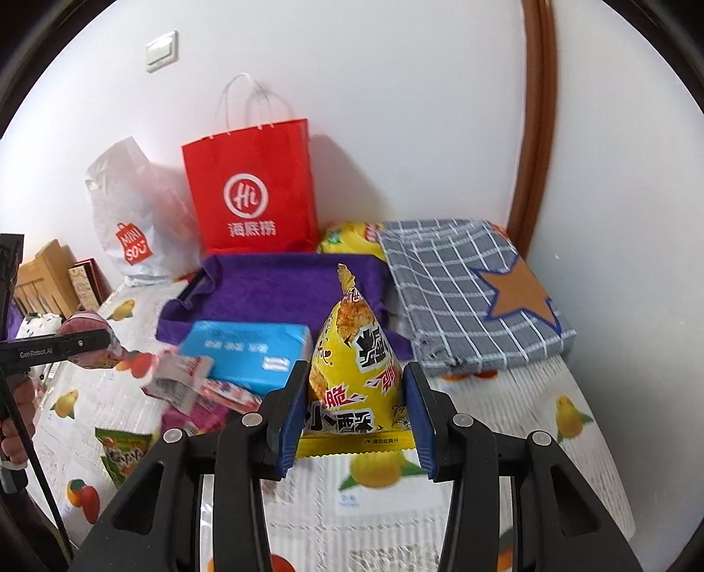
Tell me how far into the scene the yellow triangular snack packet located at (352, 352) sits, measured from the camera.
Around 94 mm.

What's the distance to the blue tissue pack located at (247, 347) from the camera position?
Depth: 272 mm.

Report the depth value at the spot at (287, 342).
Approximately 281 mm.

Measure the yellow triangular snack packet located at (352, 352) to the spot at (570, 301), straight line.
approx 536 mm

How much distance lies between the spot at (338, 313) and the blue tissue pack located at (247, 347), point to point?
Somewhere around 210 mm.

In this image, which is closer: the spot at (488, 315) or the spot at (317, 410)?
Closer: the spot at (317, 410)

